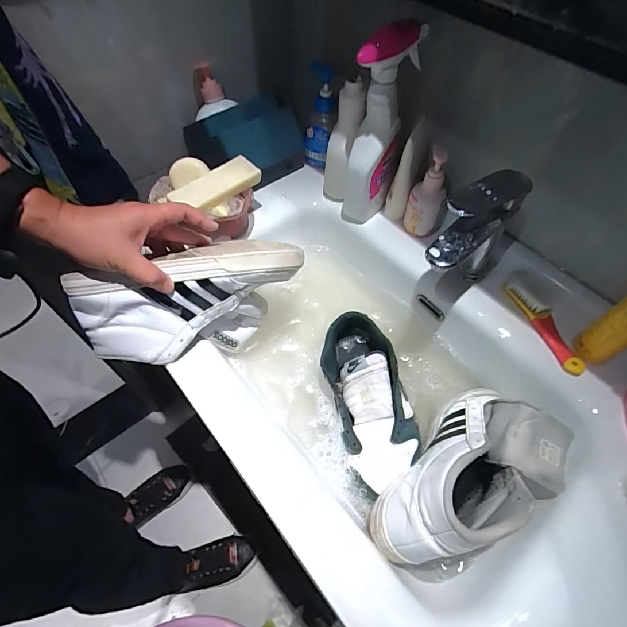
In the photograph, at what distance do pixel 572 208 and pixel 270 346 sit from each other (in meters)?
0.54

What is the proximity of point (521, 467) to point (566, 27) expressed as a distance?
0.42 metres

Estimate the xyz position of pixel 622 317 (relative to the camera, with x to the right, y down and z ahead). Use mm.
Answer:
(359, 4, 439)

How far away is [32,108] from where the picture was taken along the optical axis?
46.7 centimetres

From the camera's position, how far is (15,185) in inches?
14.15

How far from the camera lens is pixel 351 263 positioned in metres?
0.69

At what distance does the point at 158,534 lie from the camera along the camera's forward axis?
1015 mm

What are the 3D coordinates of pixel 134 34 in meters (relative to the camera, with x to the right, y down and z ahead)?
(-0.367, -0.573, 0.775)

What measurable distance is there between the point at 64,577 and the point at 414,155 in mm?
759

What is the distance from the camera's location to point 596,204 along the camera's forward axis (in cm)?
60.2

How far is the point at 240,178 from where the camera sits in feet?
1.88

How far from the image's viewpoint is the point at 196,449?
1194 millimetres

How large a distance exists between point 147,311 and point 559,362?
1.744 ft

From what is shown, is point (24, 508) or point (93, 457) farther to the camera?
point (93, 457)

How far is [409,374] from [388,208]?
275mm

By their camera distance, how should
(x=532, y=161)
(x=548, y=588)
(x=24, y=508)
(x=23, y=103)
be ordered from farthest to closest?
(x=532, y=161) > (x=24, y=508) > (x=23, y=103) > (x=548, y=588)

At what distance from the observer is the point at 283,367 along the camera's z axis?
56.7 cm

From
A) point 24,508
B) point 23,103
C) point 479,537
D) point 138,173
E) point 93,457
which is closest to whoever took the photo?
point 479,537

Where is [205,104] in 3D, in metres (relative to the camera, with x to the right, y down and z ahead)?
(-0.185, -0.361, 0.651)

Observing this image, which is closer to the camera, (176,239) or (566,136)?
(176,239)

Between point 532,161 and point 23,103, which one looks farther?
point 532,161

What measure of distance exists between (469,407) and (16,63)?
686 mm

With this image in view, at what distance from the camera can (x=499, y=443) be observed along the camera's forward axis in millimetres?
450
